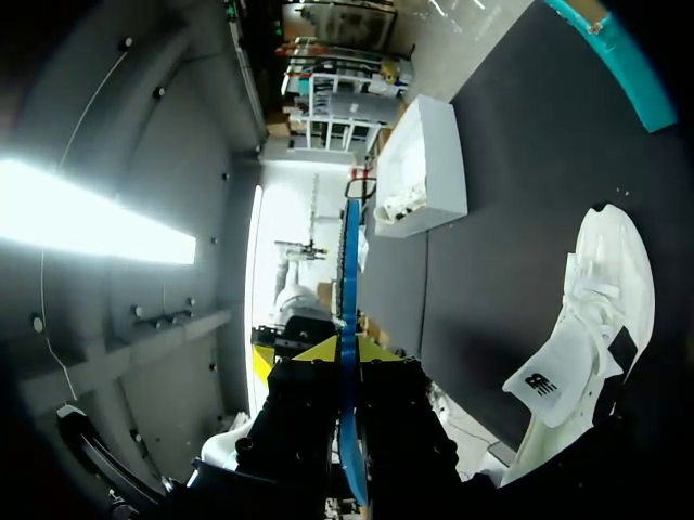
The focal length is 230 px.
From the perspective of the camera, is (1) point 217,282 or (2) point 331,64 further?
(1) point 217,282

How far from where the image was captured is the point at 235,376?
4199mm

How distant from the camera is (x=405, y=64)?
240.8 cm

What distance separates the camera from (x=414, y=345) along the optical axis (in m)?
0.616

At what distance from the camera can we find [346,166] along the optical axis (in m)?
4.936

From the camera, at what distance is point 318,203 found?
4.793 metres

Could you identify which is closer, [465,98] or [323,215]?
[465,98]

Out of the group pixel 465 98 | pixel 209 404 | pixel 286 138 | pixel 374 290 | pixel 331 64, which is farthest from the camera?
pixel 286 138

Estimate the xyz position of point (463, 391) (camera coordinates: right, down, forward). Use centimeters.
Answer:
(22.8, 27.0, 35.5)

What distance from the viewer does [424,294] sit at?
0.593m

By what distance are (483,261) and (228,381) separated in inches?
220.92

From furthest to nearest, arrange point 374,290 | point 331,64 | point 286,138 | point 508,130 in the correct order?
point 286,138 → point 331,64 → point 374,290 → point 508,130

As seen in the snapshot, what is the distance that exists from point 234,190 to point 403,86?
157.23 inches

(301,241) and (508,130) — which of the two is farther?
(301,241)

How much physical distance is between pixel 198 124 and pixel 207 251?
2419 mm

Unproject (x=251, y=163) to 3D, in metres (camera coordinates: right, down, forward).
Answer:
(-2.253, -2.140, 4.668)

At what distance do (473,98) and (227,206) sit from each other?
5.123m

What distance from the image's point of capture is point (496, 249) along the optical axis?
33.1 centimetres

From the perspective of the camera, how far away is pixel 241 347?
4.299 meters

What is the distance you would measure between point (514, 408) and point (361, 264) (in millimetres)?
1261

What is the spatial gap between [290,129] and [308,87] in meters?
1.666

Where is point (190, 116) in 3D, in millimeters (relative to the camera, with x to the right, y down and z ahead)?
(-2516, -2215, 2494)

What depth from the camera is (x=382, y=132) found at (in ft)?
8.823
